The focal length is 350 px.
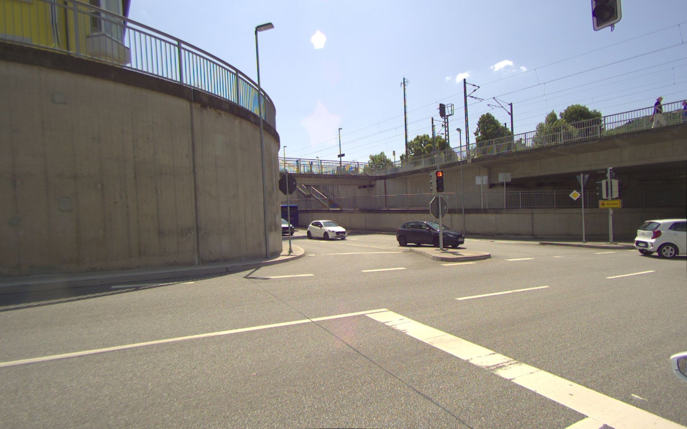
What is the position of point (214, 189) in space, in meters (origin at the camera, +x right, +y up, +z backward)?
(-4.08, 0.83, -10.93)

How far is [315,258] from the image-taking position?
12807 mm

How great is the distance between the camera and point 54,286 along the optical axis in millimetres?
6780

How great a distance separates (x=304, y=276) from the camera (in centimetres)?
854

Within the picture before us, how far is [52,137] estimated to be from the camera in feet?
25.1

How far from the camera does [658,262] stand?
1171 centimetres

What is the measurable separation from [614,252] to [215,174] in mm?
15762

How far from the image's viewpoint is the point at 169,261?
9.47 meters

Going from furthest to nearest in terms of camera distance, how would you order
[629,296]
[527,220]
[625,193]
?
[625,193], [527,220], [629,296]

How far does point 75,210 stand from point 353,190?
36473 millimetres

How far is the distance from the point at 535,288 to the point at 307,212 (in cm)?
3828

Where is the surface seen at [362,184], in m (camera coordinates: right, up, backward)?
(1.90, 3.59, -40.53)

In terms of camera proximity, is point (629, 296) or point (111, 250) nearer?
point (629, 296)

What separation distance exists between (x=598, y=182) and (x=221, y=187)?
34707 millimetres

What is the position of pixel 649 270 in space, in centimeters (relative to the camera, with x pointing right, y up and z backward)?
(861, -145, -999)

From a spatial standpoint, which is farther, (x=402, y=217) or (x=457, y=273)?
(x=402, y=217)

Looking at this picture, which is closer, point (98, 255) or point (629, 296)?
point (629, 296)

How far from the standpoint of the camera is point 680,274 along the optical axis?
9.41 meters

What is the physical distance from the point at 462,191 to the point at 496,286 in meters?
25.8

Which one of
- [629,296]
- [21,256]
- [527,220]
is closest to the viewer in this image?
[629,296]

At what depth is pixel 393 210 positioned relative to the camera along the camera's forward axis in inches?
1315

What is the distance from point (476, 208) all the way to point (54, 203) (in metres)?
26.5

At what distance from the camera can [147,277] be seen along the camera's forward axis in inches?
314
